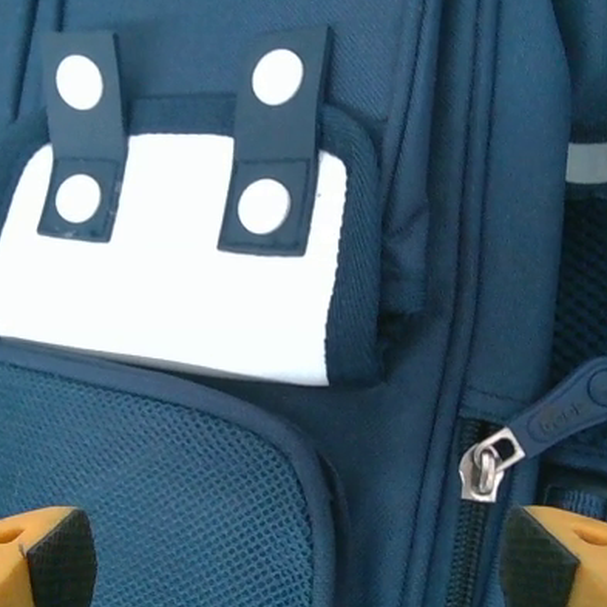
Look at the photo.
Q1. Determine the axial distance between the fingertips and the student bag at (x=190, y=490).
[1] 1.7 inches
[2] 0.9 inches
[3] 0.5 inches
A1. [1] 1.7 inches

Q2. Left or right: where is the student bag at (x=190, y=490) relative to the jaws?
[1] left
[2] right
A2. [1] left

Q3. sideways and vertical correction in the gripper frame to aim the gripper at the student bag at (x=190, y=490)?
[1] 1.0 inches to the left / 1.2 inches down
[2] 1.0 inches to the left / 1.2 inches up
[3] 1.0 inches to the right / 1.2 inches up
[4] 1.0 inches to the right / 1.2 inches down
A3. [1] 1.0 inches to the left / 1.2 inches down

